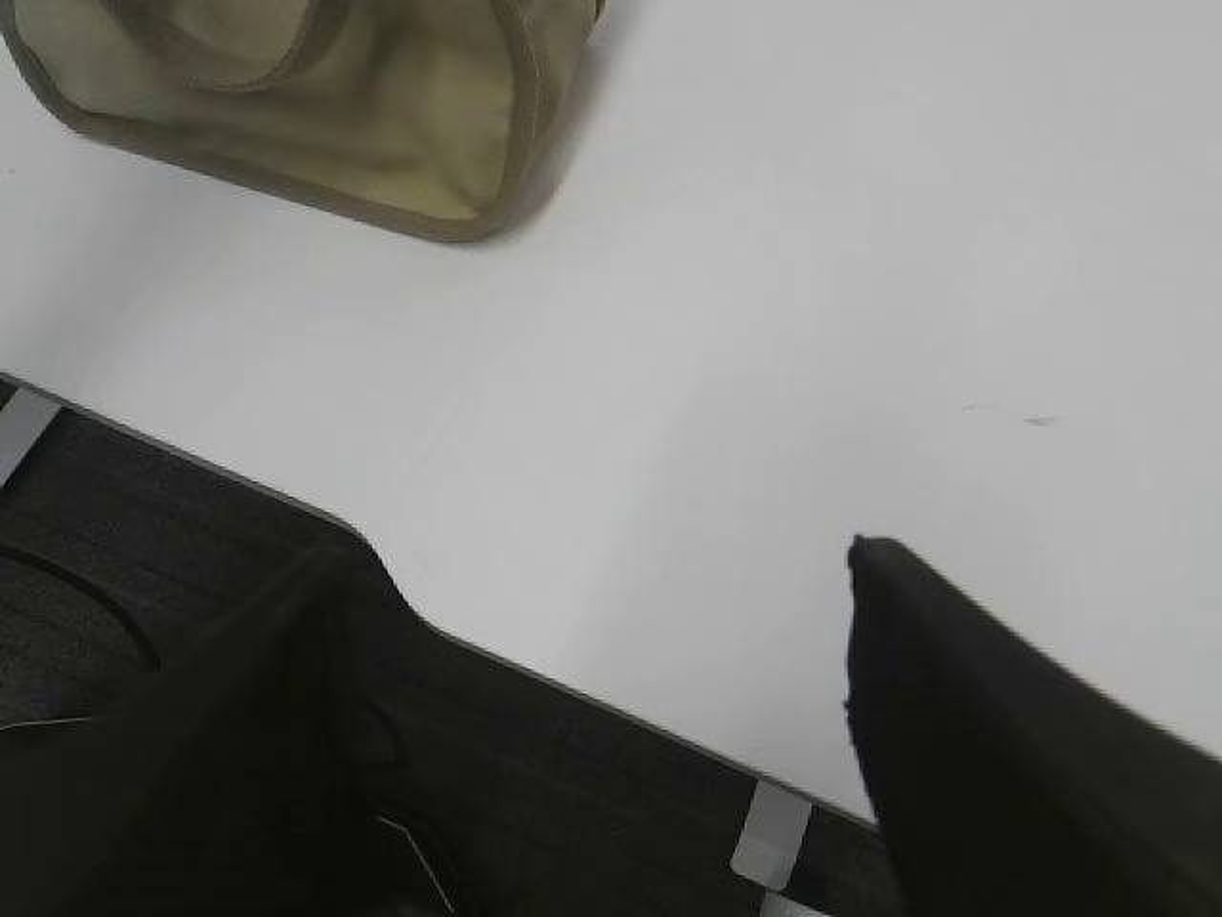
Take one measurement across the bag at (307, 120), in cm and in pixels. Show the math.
Physical size ≈ 22.4 cm
Opposite edges: (62, 120), (558, 120)
Apparent size = 558 − 62 = 496 px
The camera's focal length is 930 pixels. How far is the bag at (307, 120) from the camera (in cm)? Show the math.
Distance from the camera = focal length × physical size / apparent size = 930 × 22.4 / 496 = 42.0 cm
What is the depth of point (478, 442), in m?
0.376
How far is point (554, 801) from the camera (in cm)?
107.5
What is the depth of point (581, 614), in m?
0.349
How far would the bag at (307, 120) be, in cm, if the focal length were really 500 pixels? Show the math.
Distance from the camera = focal length × physical size / apparent size = 500 × 22.4 / 496 = 22.6 cm
